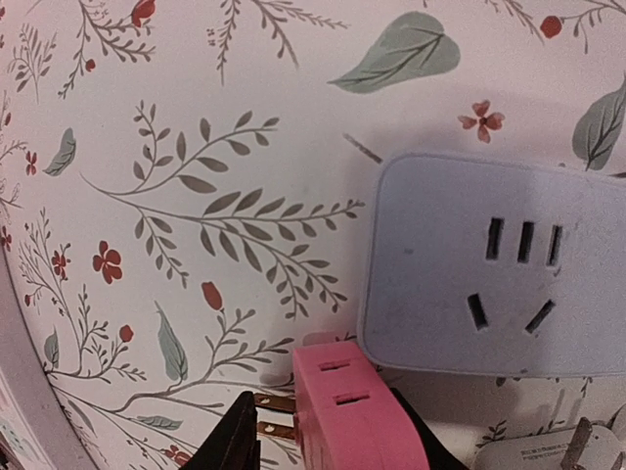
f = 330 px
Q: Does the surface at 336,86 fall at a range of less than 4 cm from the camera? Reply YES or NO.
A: NO
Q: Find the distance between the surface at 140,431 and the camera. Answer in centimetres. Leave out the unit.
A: 12.7
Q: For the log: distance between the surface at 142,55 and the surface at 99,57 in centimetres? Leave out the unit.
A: 2.4
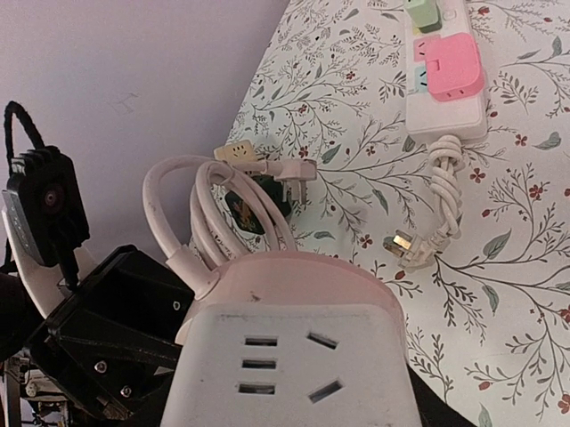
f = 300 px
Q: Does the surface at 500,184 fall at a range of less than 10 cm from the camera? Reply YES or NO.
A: NO
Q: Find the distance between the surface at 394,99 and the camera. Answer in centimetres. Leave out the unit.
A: 32.3
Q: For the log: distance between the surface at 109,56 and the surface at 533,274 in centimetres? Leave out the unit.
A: 67.3
